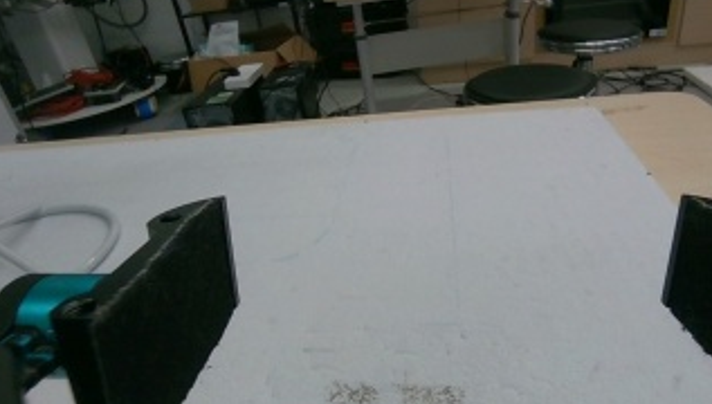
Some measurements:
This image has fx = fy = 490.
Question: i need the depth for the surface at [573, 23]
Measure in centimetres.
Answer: 158.0 centimetres

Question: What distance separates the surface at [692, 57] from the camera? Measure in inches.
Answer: 89.4 inches

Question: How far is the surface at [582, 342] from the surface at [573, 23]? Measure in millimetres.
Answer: 1672 millimetres

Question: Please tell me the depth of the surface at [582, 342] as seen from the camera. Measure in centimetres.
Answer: 18.6 centimetres

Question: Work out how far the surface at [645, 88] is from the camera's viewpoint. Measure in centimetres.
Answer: 214.1 centimetres

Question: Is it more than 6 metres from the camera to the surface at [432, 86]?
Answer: no

